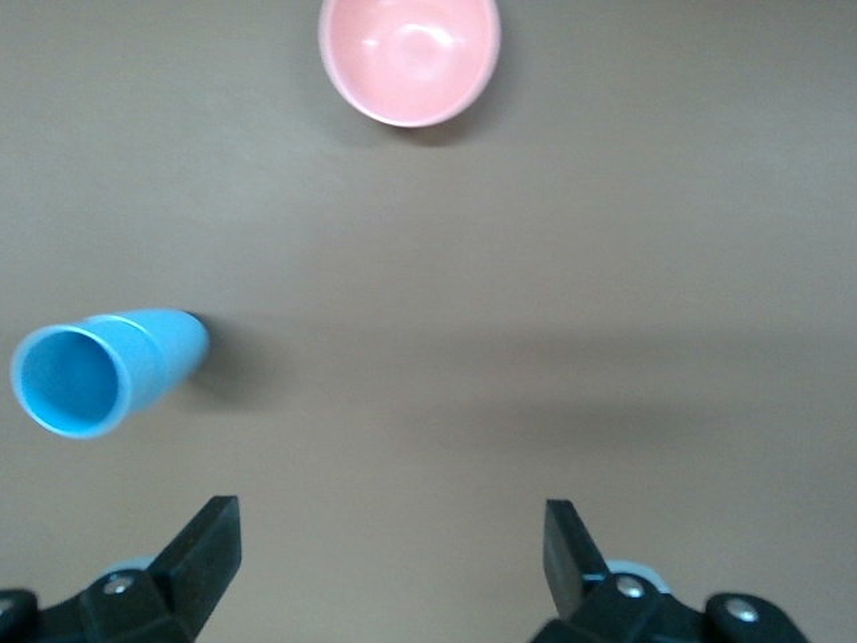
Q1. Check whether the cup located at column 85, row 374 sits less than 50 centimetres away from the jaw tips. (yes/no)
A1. yes

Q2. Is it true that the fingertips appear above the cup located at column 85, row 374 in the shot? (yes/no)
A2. no

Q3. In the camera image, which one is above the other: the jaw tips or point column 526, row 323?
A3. point column 526, row 323

